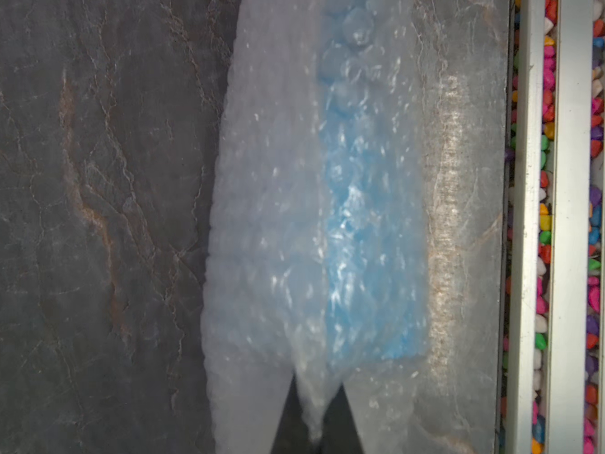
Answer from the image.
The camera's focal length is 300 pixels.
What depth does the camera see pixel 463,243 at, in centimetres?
18.6

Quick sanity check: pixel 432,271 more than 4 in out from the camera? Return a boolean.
True

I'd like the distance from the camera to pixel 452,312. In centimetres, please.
18.6

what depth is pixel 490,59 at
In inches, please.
7.3

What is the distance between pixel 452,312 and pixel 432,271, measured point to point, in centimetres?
2.6

